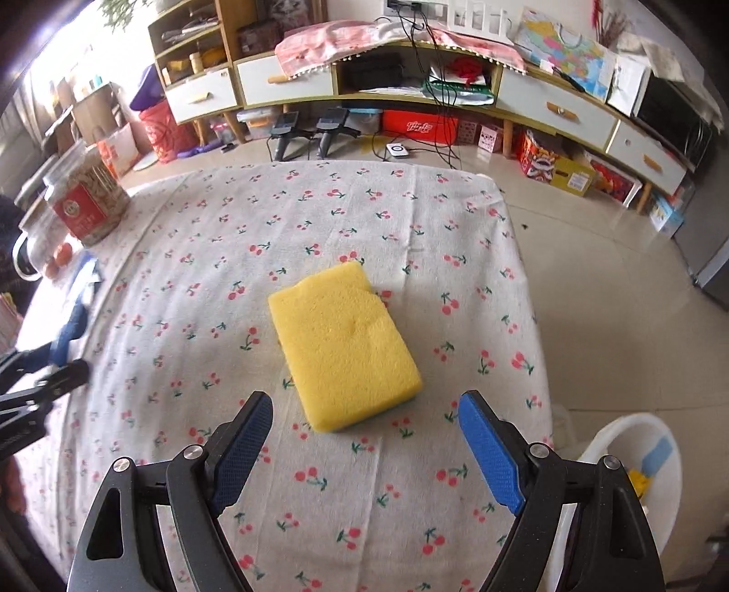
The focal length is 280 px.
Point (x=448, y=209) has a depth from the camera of 23cm.
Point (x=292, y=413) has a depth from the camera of 16cm.
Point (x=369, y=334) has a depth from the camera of 14cm.
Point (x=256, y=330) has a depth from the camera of 18cm.
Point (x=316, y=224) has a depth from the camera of 23cm.
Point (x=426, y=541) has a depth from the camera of 12cm.
